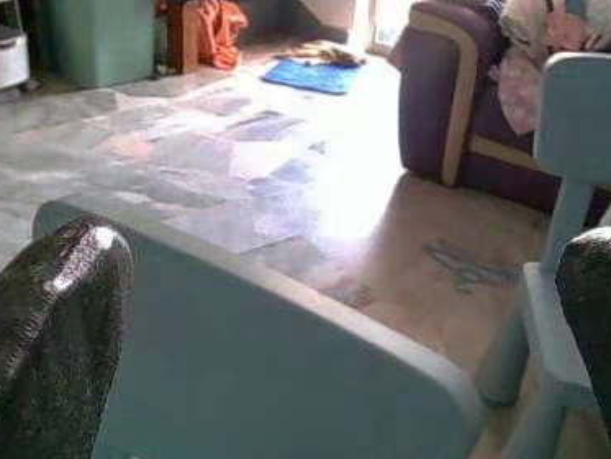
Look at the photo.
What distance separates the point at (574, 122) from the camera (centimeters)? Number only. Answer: 102.3
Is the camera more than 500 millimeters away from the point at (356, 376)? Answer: Nope.
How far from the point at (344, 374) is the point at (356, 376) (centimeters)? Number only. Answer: 0.8
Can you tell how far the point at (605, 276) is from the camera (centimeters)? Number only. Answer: 9.1
